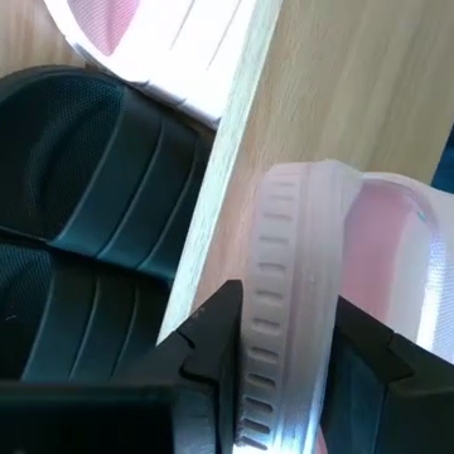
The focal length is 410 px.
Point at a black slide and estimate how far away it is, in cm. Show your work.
Location: (75, 162)
Opposite edges: (48, 243), (98, 73)
Size in the image = sqrt((98 - 48)^2 + (243 - 73)^2) = 177 px
Real size: about 9.5 cm
Depth = focal length * real size / size in the image = 410 * 9.5 / 177 = 22.0 cm
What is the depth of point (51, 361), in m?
0.229
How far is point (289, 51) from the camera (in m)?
0.135
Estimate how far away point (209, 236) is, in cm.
14.0
